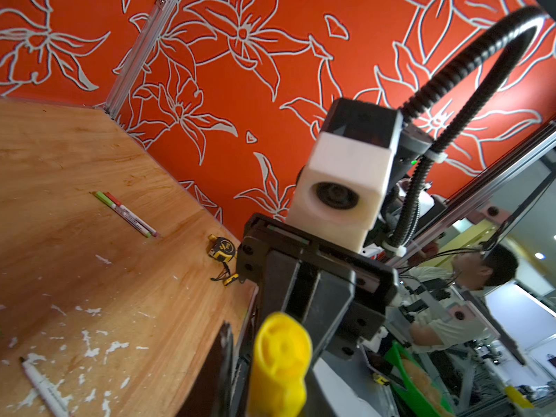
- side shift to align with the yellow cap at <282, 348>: 1 centimeter to the right
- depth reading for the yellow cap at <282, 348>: 6 centimeters
